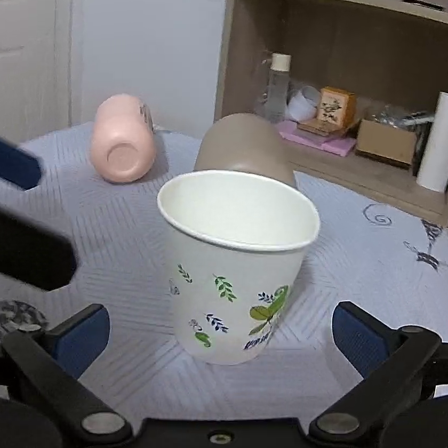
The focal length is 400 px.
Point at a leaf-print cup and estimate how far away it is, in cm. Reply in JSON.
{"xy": [225, 283], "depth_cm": 16.2}
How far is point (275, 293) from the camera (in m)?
0.169
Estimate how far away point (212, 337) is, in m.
0.184
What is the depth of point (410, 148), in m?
0.706
